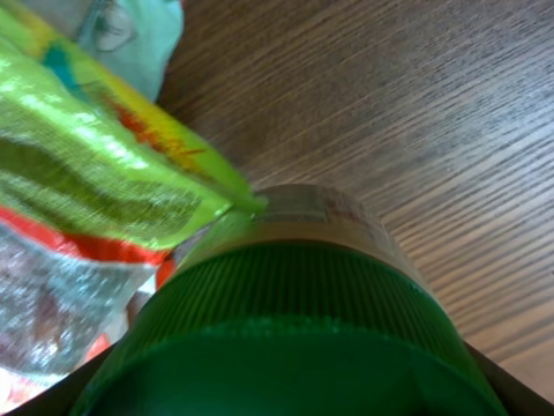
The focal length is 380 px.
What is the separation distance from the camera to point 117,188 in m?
0.098

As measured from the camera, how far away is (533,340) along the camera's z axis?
0.222 m

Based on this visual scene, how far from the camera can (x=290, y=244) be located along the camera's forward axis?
7.2cm

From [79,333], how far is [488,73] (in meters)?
0.185

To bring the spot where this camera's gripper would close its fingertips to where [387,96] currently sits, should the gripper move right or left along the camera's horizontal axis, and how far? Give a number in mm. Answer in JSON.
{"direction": "right", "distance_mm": 40}

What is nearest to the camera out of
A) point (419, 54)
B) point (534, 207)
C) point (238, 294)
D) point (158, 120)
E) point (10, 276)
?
point (238, 294)

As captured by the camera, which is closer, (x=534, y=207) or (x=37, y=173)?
(x=37, y=173)

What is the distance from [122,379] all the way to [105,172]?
0.048 meters

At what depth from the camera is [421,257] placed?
186mm

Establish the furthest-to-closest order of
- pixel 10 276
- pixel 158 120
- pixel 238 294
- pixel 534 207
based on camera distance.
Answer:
pixel 534 207 → pixel 10 276 → pixel 158 120 → pixel 238 294

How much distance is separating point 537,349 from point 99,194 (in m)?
0.262

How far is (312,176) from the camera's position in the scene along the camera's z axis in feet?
0.530

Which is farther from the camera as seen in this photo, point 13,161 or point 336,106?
point 336,106

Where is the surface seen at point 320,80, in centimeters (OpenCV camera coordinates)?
(1.7, -4.9, 14.2)

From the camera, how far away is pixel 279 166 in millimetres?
159

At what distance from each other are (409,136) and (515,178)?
58 mm

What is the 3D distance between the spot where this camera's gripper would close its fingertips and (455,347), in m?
0.040

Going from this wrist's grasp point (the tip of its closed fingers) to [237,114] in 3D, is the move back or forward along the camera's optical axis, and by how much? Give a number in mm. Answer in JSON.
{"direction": "forward", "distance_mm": 52}

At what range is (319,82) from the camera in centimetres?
14.3

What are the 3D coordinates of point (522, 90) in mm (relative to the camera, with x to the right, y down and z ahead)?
(101, -48, 148)

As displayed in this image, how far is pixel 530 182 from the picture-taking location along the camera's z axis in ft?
0.552

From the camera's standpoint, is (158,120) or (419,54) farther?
(419,54)

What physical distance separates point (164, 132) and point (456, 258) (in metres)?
0.160

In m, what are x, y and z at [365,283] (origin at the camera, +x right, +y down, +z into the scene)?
(0.015, 0.013, 0.065)

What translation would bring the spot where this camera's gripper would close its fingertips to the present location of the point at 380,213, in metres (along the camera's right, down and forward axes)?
(0.044, -0.032, 0.077)

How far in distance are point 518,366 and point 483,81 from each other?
19.2cm

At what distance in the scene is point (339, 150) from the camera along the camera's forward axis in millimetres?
157
